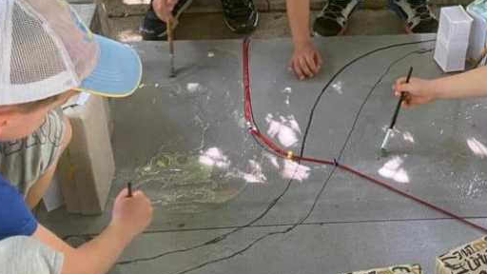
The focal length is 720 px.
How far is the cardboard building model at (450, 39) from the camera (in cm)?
240.8
